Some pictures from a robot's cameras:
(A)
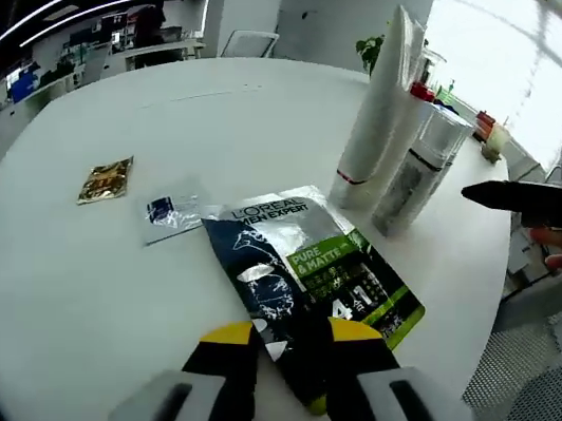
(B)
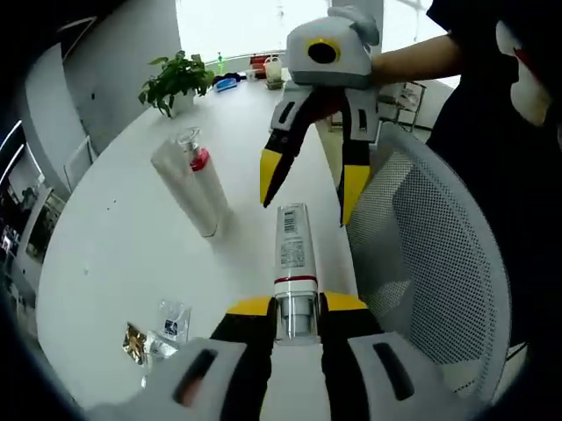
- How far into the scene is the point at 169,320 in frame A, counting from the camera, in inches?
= 4.5
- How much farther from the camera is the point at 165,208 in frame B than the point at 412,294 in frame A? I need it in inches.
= 8.0
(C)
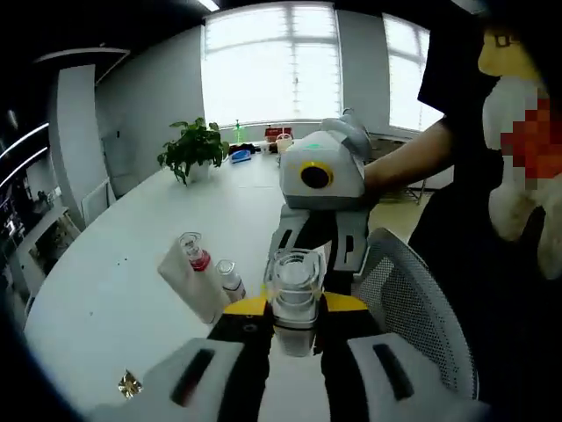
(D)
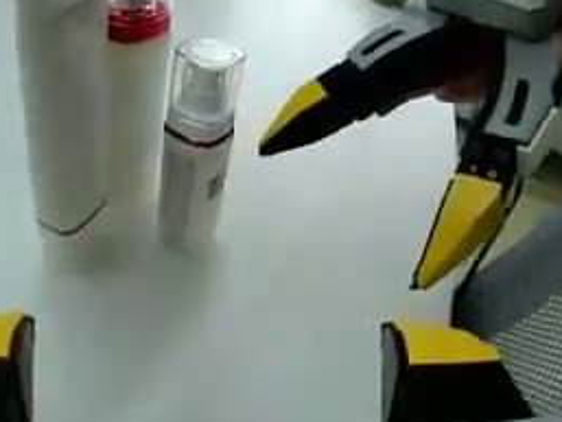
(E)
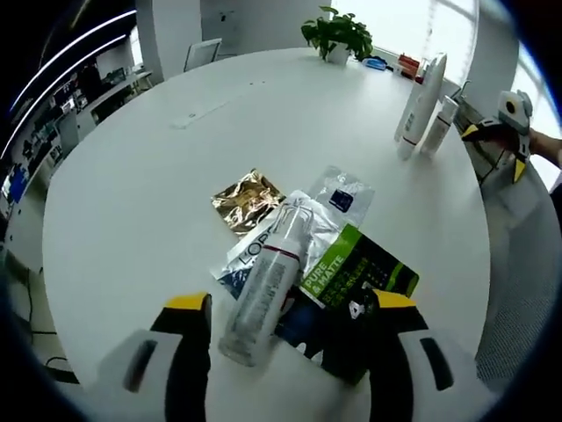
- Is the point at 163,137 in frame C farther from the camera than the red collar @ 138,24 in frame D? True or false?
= true
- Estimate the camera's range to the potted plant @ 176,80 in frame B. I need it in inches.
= 22.3
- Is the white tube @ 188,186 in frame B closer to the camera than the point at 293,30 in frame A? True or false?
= true
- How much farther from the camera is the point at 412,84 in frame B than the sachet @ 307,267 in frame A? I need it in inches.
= 55.0
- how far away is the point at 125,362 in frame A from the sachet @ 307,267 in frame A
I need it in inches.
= 5.6
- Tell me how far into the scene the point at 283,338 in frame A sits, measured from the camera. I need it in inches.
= 4.6
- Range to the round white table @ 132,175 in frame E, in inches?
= 8.4
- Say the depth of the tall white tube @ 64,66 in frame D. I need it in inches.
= 6.2
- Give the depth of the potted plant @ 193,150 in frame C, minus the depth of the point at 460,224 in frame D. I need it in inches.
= 24.0
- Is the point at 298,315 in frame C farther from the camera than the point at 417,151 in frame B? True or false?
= false
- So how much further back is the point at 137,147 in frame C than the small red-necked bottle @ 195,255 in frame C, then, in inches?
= 75.7
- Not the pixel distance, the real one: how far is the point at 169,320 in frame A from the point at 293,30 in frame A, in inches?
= 147.0
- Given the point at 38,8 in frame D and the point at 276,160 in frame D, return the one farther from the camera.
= point at 276,160 in frame D
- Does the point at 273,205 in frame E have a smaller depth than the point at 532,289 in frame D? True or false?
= true
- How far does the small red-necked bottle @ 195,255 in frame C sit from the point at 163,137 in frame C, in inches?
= 109.4
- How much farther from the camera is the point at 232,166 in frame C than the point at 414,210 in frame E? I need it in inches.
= 36.3
